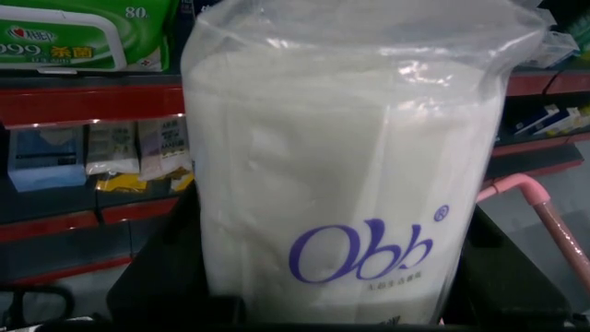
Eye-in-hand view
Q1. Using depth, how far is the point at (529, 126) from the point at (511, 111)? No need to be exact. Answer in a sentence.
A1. A straight line from the point at (529, 126) to the point at (511, 111) would be 0.09 m long.

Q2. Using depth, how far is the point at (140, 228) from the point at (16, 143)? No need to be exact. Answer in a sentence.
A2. A straight line from the point at (140, 228) to the point at (16, 143) would be 0.48 m long.

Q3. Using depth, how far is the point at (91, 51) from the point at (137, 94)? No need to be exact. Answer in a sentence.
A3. A straight line from the point at (91, 51) to the point at (137, 94) would be 0.06 m long.

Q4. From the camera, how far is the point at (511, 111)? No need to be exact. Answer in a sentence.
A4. Relative to the camera, the point at (511, 111) sits at a depth of 1.12 m.

